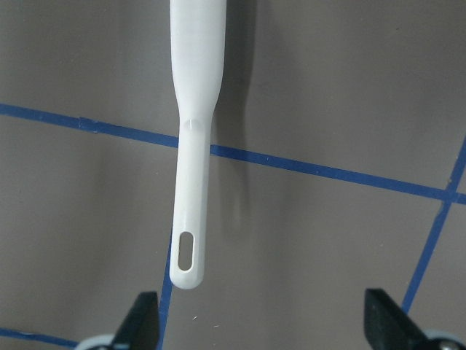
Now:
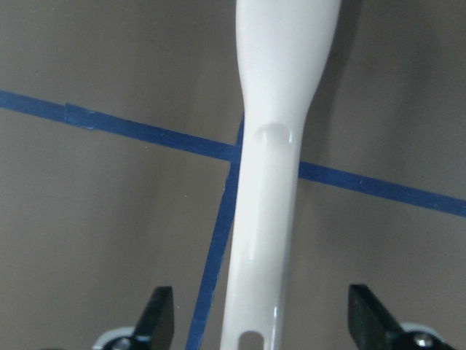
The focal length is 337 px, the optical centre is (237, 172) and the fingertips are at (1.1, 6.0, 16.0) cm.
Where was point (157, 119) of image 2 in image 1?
[136, 124]
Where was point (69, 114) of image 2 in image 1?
[82, 124]
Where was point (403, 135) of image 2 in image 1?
[289, 128]
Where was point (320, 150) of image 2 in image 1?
[239, 140]
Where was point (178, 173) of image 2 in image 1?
[151, 160]
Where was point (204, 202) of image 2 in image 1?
[168, 178]
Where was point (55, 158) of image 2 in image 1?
[74, 154]
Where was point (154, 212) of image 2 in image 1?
[137, 188]
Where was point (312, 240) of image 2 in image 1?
[242, 200]
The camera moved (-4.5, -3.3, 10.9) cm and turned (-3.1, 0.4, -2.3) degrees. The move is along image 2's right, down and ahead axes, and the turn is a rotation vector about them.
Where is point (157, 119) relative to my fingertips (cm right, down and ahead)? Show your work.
In image 1: (136, 124)
Lens distortion: small
With the camera's turn undone = (136, 124) rotated by (3.1, -0.4, 2.3) degrees = (135, 101)
Parallax in x = 135 - 157 = -22 px
Pixels from centre = 135 - 237 = -102 px
Depth = (focal length × move right - pixels from centre × move ahead) / parallax = (337 × (-4.5) - (-102) × 10.9) / (-22) = (-1516.5 - (-1111.8)) / (-22) = -404.7 / (-22) = 18.4 cm
Right of the camera = (x - centre x) × depth / focal length = (157 - 237) × 18.4 / 337 = -4.4 cm
Down from the camera = (y - centre y) × depth / focal length = (119 - 172) × 18.4 / 337 = -2.9 cm
Offset = (right, down, depth) - fingertips = (-4.4, -2.9, 18.4) - (1.1, 6.0, 16.0) = (-5.5, -8.9, 2.4) cm
Between the fingers? no
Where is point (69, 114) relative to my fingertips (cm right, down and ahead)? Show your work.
In image 1: (82, 124)
Lens distortion: small, but the parallax is too slight for a reliable depth
Depth by eye ≈ 18.8 cm
Right of the camera = (x - centre x) × depth / focal length = (69 - 237) × 18.8 / 337 = -9.4 cm
Down from the camera = (y - centre y) × depth / focal length = (114 - 172) × 18.8 / 337 = -3.2 cm
Offset = (right, down, depth) - fingertips = (-9.4, -3.2, 18.8) - (1.1, 6.0, 16.0) = (-10.5, -9.2, 2.8) cm
Between the fingers? no
